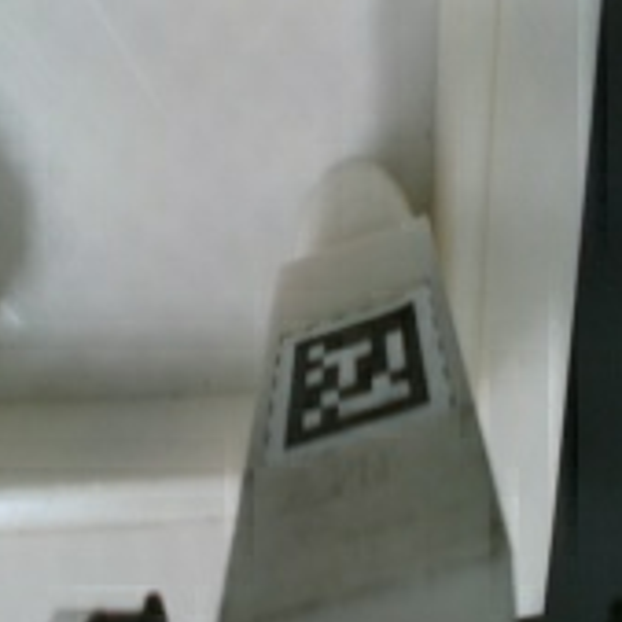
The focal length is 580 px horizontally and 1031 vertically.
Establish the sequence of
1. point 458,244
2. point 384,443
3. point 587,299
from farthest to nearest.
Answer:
1. point 587,299
2. point 458,244
3. point 384,443

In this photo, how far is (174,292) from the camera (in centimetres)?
15.3

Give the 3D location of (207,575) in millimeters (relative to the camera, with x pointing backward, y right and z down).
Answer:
(-141, -25, 36)

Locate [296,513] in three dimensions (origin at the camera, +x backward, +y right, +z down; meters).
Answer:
(-0.069, -0.002, 0.013)

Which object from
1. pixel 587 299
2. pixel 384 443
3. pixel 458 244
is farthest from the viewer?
pixel 587 299

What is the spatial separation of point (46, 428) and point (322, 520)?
4.24 inches

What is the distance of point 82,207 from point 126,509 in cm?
4.4

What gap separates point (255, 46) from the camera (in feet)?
0.463

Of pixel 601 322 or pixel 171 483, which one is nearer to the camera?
pixel 171 483

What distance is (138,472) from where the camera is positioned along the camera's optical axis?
0.453ft

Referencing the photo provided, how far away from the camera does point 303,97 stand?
0.471ft

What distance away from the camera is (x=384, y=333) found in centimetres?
9.0

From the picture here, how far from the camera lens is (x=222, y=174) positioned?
147 millimetres

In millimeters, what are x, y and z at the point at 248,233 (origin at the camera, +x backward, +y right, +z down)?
(-150, -16, -11)

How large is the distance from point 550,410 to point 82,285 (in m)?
0.117

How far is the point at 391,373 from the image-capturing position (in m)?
0.082

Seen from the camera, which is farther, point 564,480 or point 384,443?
point 564,480

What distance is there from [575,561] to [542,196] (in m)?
0.082

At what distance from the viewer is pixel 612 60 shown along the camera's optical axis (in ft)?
0.472

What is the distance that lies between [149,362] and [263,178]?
42mm

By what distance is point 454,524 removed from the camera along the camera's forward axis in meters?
0.061

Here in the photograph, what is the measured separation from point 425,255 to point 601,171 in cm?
7.3
